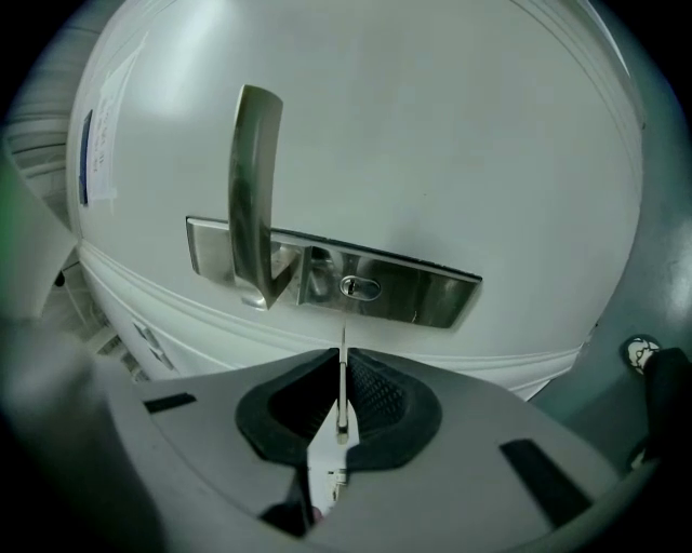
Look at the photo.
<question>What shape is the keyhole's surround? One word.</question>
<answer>Oval</answer>
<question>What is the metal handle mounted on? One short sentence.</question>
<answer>It is mounted on a white door.</answer>
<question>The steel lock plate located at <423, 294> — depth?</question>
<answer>From the viewpoint of this photo, the steel lock plate located at <423, 294> is 15.9 cm away.</answer>
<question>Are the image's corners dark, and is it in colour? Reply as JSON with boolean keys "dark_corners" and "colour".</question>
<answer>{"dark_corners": true, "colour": true}</answer>
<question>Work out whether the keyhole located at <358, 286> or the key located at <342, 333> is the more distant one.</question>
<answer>Of the keyhole located at <358, 286> and the key located at <342, 333>, the one with the larger depth is the key.</answer>
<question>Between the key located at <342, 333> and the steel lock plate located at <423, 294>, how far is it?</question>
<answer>The direct distance between the steel lock plate located at <423, 294> and the key located at <342, 333> works out to 10.6 cm.</answer>
